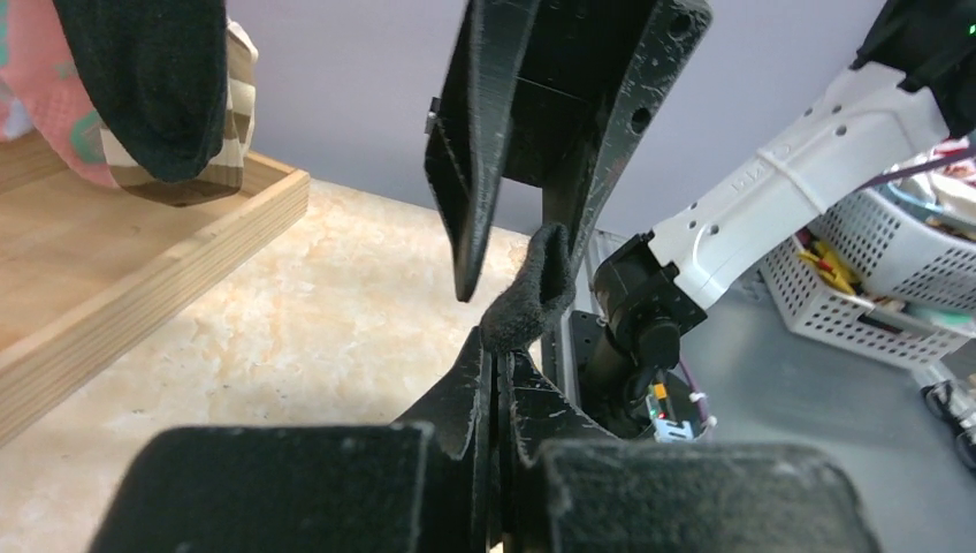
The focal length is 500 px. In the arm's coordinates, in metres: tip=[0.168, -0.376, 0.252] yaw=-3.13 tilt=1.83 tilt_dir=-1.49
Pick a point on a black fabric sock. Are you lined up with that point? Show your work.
Black fabric sock: pixel (147, 45)
Going straight down, the gripper lands at: (495, 341)
Offset right in the image ~ -0.166 m
Offset up in the image ~ 0.126 m
Image right, in the arm's axes = (cos(yaw), sin(yaw)) = (cos(-3.13), sin(-3.13)) = (-1.000, -0.012)
Image up, in the arm's axes = (-sin(yaw), cos(yaw)) = (0.012, -1.000)
Move = offset right * image right + offset up * image up = -0.166 * (-1.000, -0.012) + 0.126 * (0.012, -1.000) = (0.168, -0.124) m
New position = tip + move = (0.168, -0.376) + (0.168, -0.124) = (0.336, -0.500) m
Distance to move = sqrt(0.168**2 + (-0.124)**2) = 0.209 m
Lined up (within 0.02 m)? 0.209 >= 0.02, so no
